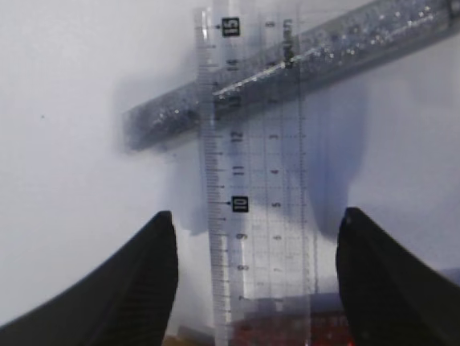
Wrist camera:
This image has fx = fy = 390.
**Suppose the picture is mirrored left-to-right. Is the silver glitter glue pen at (337,40) then to the left or right of the ruler at (253,169)?
A. left
B. right**
A

**After releasing the silver glitter glue pen at (337,40), which way in the camera image should the wrist move to get to the ruler at (253,169), right or left?
A. left
B. right**
A

